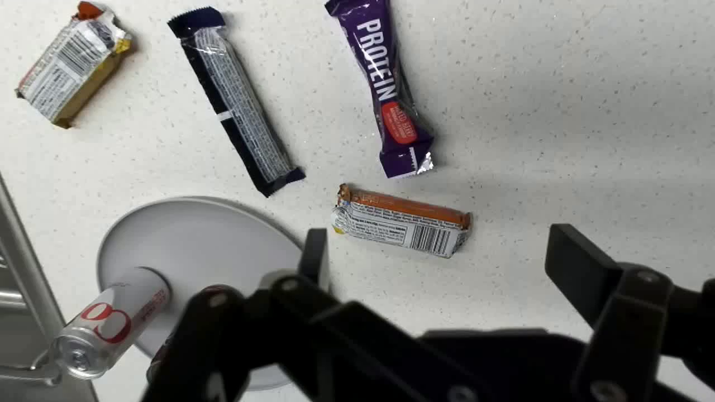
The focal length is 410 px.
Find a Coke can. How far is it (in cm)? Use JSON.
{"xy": [90, 344], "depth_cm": 36.1}
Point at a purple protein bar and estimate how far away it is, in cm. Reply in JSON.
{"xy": [391, 91], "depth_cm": 30.0}
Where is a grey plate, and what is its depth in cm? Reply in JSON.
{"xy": [187, 236], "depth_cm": 42.4}
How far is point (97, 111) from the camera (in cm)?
37.7
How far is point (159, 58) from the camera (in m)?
0.346
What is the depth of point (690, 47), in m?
0.292
